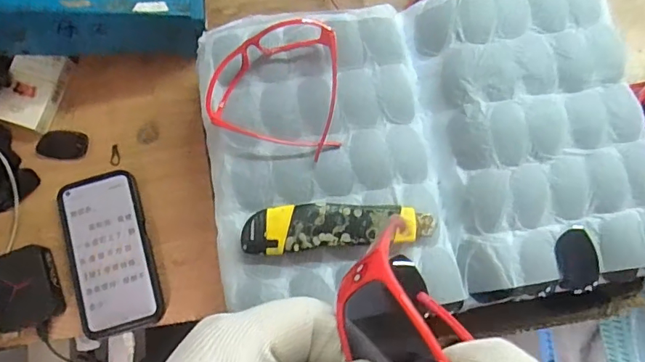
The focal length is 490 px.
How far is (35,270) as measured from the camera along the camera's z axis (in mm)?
486

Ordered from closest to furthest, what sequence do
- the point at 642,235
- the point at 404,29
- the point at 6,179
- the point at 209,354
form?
the point at 209,354 → the point at 642,235 → the point at 404,29 → the point at 6,179

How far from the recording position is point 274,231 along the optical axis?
39.3 cm

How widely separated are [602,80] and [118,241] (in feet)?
1.63

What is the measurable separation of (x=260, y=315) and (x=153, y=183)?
38.2 centimetres

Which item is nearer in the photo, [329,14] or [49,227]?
[329,14]

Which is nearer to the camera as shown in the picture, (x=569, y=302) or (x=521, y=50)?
(x=521, y=50)

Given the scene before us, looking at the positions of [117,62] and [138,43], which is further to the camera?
[117,62]

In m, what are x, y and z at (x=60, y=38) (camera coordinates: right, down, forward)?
(-0.257, -0.140, 0.479)

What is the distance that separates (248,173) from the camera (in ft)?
1.39

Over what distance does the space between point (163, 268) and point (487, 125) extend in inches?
13.83

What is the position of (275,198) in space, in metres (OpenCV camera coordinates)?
(-0.040, 0.015, 0.420)

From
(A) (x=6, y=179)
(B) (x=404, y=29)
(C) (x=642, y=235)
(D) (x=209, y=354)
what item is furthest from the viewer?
(A) (x=6, y=179)

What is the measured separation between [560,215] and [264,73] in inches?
11.48

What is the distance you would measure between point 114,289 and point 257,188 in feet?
0.66

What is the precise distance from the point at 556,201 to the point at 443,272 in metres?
0.12

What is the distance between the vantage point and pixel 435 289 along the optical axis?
408mm

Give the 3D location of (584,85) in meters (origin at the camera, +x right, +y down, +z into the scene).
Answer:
(0.239, -0.087, 0.444)

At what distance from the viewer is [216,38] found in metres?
0.46

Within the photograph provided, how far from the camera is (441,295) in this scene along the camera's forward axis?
406mm

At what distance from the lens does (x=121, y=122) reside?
54.7 centimetres

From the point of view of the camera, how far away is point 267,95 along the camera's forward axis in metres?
0.44

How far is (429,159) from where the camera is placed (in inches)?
17.80
